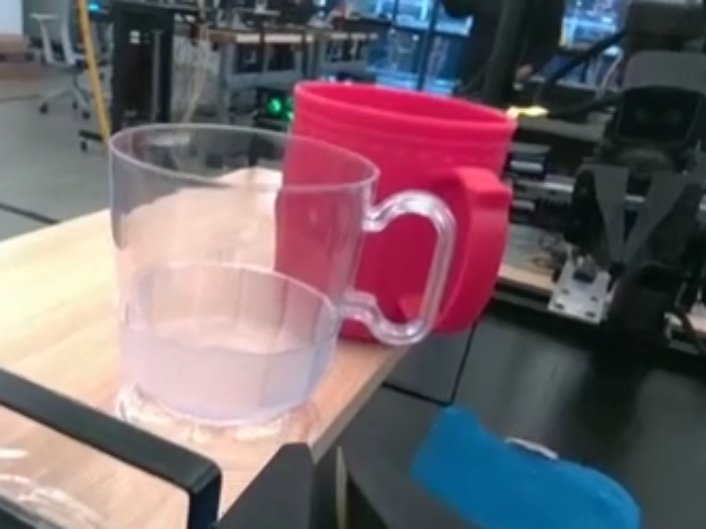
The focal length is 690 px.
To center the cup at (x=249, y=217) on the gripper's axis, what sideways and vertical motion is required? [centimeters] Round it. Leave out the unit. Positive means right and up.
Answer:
(-1, 3)
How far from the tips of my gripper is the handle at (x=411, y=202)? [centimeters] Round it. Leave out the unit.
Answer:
10
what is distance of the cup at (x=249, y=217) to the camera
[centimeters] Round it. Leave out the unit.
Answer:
16
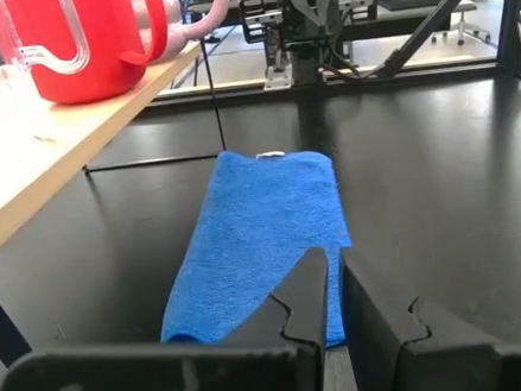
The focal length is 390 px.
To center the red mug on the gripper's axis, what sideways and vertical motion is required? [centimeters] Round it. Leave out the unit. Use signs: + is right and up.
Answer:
(-12, 7)
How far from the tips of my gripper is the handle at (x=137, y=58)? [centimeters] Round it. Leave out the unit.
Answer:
22
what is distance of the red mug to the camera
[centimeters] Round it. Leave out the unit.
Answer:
17
